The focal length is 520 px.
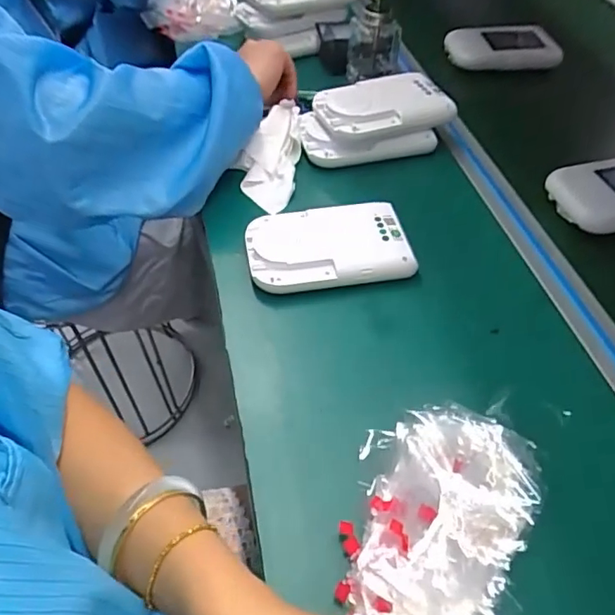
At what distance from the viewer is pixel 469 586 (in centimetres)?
31.5

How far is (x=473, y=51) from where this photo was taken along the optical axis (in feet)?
2.34

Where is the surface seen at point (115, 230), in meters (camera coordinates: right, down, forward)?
(-0.280, -0.113, 0.767)

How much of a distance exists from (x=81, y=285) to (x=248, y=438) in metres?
0.47

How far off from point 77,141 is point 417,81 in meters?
0.39

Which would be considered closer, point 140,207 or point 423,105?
point 140,207

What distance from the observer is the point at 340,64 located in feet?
2.50

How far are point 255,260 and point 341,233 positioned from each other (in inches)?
3.41

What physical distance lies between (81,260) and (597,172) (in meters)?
0.66

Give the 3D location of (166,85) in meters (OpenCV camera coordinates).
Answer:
(-0.134, -0.212, 0.500)

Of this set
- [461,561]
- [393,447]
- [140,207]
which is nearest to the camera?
[461,561]

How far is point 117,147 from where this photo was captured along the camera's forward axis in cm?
47.0

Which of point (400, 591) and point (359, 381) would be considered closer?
point (400, 591)

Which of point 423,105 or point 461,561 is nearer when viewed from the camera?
point 461,561

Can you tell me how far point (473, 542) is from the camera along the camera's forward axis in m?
0.33

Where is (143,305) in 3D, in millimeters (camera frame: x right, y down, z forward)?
(-262, -4, 841)

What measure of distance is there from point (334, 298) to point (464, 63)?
18.35 inches

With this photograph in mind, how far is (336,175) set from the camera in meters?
0.59

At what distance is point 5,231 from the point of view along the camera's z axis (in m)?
0.70

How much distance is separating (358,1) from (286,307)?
1.687 ft

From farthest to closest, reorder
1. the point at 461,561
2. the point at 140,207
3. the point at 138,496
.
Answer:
the point at 140,207, the point at 461,561, the point at 138,496

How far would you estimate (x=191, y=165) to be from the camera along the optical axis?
20.26 inches

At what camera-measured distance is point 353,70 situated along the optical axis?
71.9 centimetres
